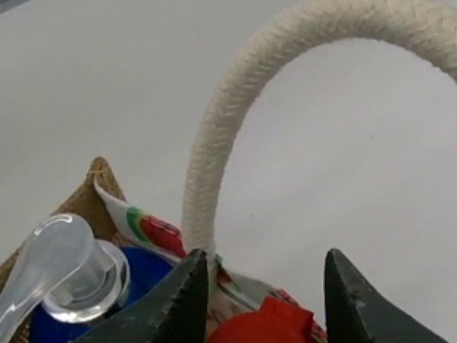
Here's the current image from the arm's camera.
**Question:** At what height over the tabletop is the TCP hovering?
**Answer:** 17.9 cm

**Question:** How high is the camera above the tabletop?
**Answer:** 31.0 cm

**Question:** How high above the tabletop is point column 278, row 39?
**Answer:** 23.3 cm

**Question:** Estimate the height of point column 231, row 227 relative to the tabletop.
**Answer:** 0.0 cm

